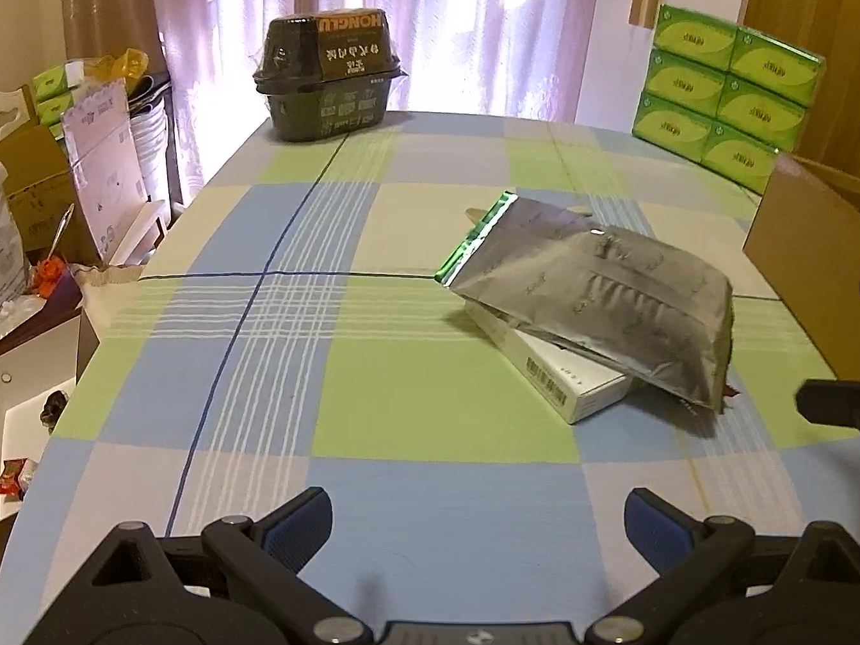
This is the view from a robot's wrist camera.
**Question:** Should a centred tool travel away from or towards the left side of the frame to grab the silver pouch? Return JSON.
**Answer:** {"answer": "away from"}

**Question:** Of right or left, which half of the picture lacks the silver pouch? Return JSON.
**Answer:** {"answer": "left"}

